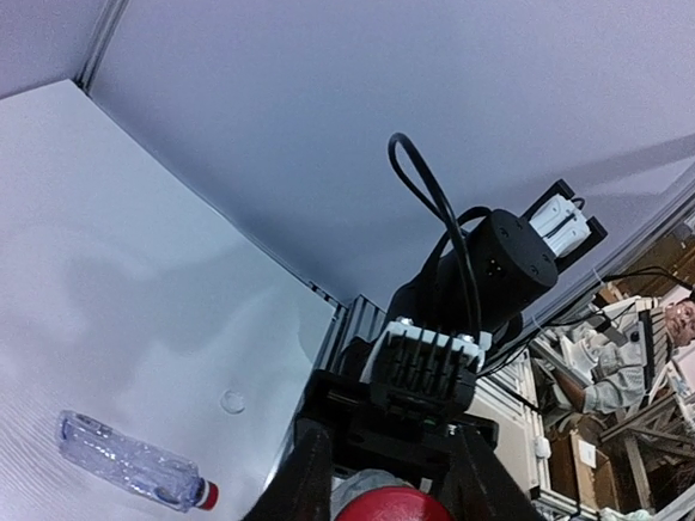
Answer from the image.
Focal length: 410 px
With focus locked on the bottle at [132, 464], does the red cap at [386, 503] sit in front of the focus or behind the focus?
in front of the focus

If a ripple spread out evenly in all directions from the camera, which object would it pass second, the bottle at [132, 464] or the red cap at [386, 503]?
the bottle

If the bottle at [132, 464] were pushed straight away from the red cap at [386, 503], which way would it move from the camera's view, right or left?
left

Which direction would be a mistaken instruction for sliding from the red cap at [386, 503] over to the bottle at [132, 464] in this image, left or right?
right

